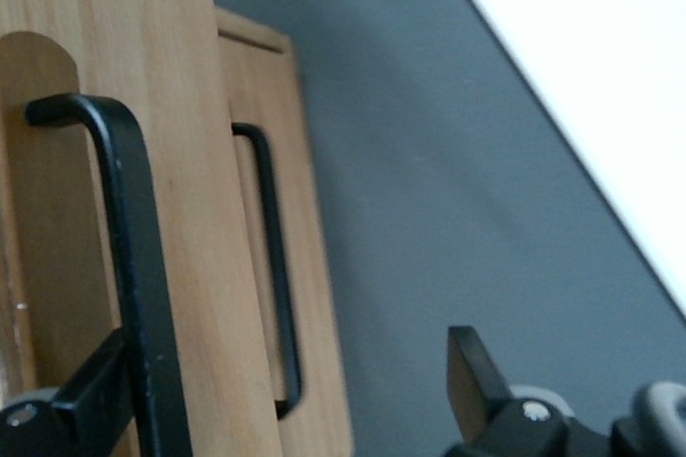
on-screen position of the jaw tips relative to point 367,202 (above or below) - below
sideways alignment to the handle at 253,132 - 0.031 metres to the left
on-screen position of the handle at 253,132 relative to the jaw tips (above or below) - above
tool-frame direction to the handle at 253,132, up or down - up
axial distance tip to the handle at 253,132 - 0.147 metres
